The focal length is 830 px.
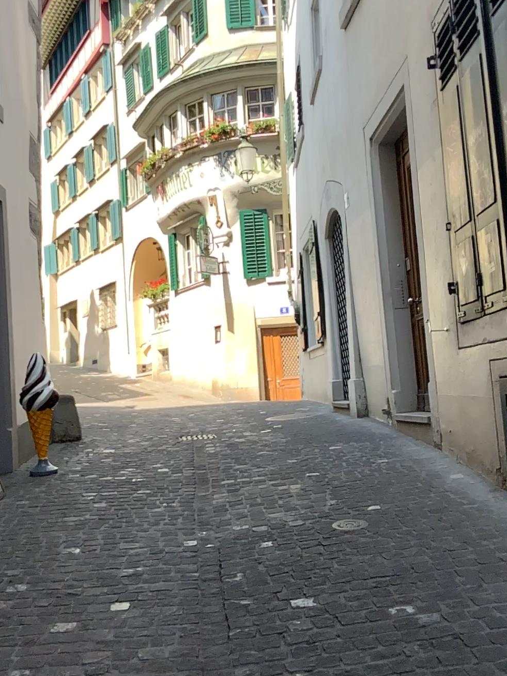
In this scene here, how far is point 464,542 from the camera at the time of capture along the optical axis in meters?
3.90

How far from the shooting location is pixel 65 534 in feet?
14.9

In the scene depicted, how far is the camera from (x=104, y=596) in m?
3.56

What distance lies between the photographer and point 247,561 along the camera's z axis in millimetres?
3936

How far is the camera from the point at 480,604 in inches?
124

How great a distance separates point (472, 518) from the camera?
4238 mm

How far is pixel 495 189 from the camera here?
454 centimetres

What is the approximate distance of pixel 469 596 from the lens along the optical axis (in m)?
3.24

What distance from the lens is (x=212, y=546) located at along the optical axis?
4.21m
